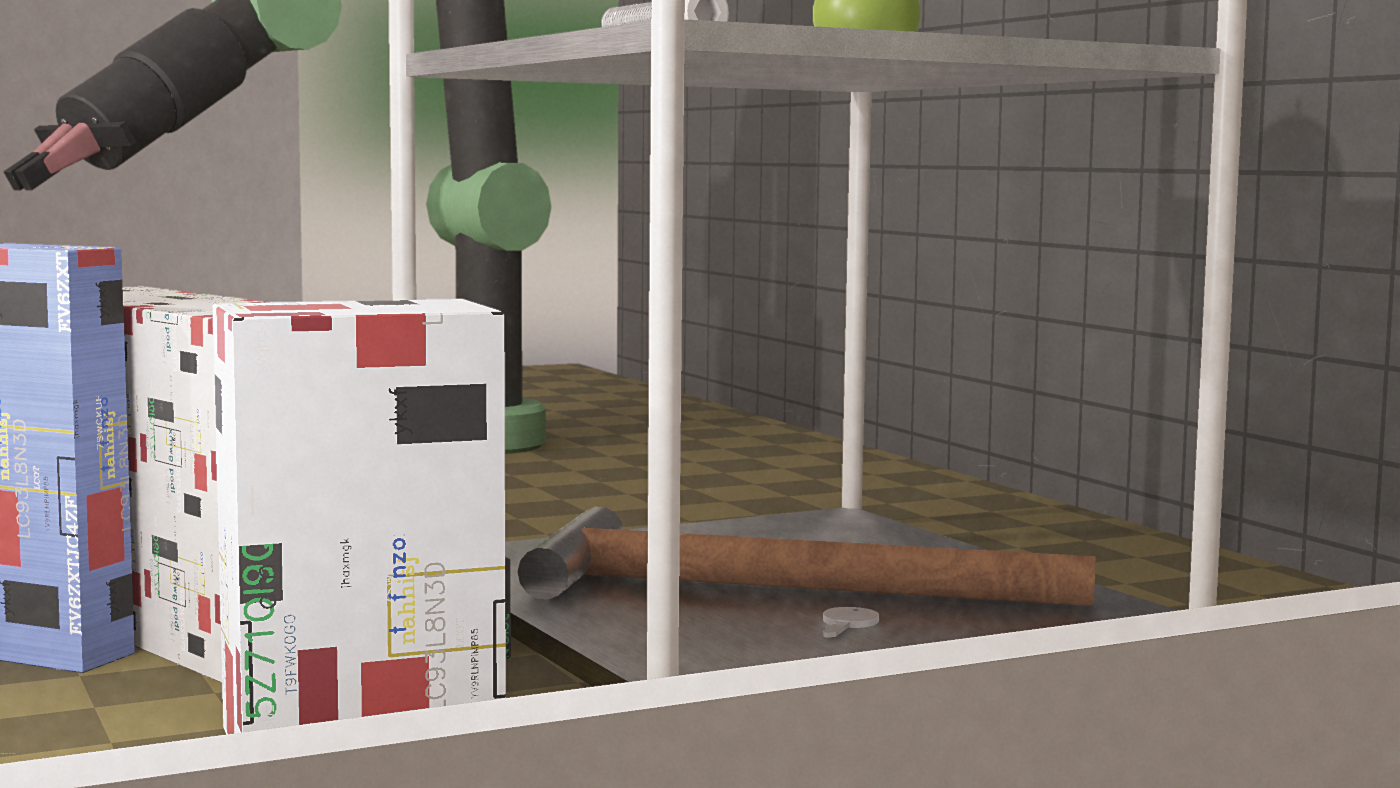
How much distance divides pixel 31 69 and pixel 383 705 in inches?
194.30

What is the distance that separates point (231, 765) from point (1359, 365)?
852 millimetres

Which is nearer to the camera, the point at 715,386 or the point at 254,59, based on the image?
the point at 254,59

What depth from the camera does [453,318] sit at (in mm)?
672

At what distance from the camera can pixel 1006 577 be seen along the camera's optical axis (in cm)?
88.5

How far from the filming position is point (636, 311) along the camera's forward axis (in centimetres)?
199.6

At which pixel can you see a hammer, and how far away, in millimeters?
[807, 565], 906 millimeters

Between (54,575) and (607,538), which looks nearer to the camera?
(54,575)

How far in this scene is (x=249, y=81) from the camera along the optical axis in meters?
6.056

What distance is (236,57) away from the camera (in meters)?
1.271

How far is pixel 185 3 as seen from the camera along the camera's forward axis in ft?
18.808

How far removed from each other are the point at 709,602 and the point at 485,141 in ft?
1.959

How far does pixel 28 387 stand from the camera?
2.588 feet

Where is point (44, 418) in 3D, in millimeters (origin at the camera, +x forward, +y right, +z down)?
(787, -293, 11)

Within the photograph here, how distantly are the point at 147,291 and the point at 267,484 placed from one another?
0.979 ft

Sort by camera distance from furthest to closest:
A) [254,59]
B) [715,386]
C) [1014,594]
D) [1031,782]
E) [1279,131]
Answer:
[715,386], [254,59], [1279,131], [1014,594], [1031,782]

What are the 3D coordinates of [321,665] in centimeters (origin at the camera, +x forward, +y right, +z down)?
(67.0, -14.4, 10.3)

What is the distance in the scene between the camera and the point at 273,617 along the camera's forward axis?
2.168 ft
